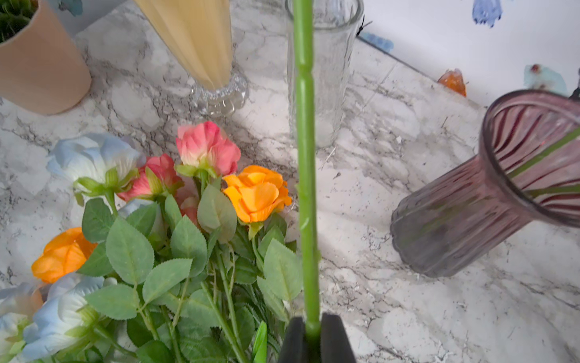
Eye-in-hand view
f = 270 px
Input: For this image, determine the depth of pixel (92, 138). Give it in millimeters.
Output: 283 millimeters.
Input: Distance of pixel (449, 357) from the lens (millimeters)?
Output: The depth is 294 millimeters.
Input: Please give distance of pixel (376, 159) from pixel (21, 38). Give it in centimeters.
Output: Around 46.6 centimeters, point to point.
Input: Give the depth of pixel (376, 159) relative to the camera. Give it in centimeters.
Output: I'd estimate 39.7 centimeters.
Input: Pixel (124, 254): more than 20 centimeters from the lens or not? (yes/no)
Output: yes
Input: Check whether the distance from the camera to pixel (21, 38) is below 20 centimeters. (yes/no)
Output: no
